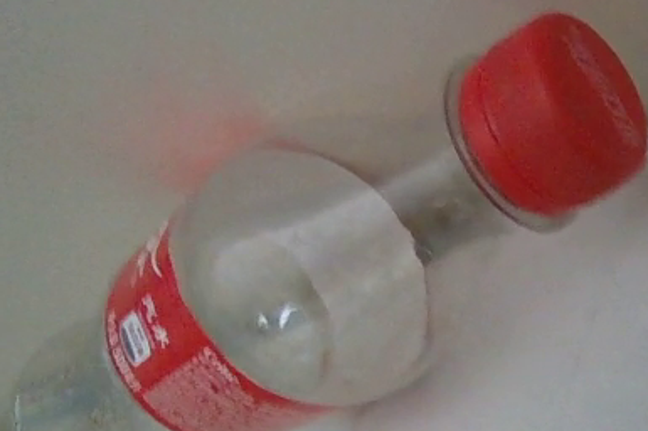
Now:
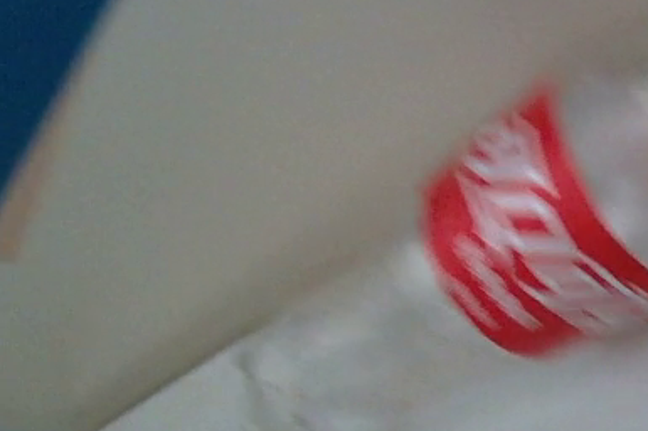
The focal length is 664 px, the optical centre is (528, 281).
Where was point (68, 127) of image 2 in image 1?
out of view
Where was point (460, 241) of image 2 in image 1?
moved
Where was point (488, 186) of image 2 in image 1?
moved
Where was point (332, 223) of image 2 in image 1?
hidden
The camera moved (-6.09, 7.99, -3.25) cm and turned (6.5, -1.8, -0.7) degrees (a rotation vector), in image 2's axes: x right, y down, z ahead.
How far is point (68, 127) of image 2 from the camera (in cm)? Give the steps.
Match in image 1: out of view, so can't triangulate
Depth ~ 24.2 cm
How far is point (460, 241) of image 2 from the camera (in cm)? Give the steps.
Match in image 1: it moved, so can't triangulate
Depth ~ 15.7 cm
